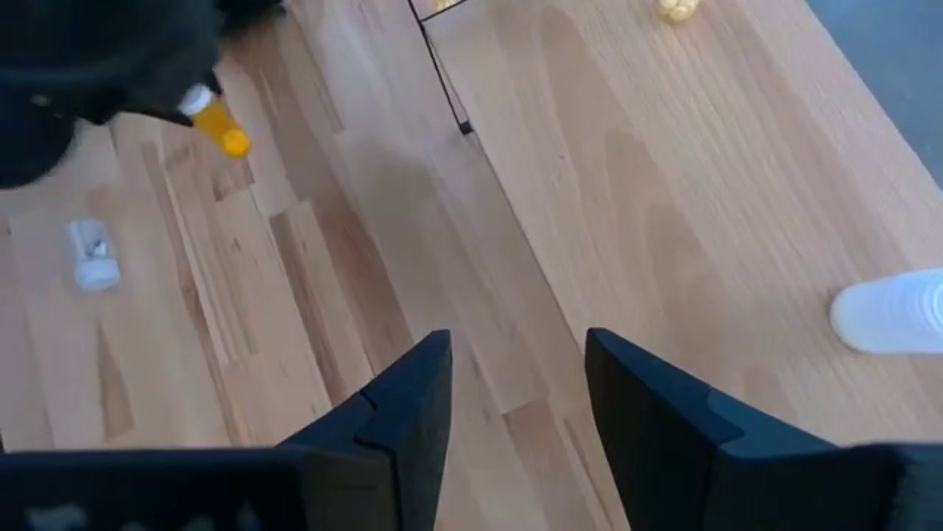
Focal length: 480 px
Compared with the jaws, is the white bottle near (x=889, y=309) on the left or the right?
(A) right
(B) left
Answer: A
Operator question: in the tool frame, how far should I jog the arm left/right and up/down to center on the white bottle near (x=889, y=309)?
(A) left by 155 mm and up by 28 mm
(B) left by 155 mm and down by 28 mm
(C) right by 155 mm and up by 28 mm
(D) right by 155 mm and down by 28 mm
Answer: D
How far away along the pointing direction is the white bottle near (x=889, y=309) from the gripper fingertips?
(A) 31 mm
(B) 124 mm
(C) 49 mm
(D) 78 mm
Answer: D
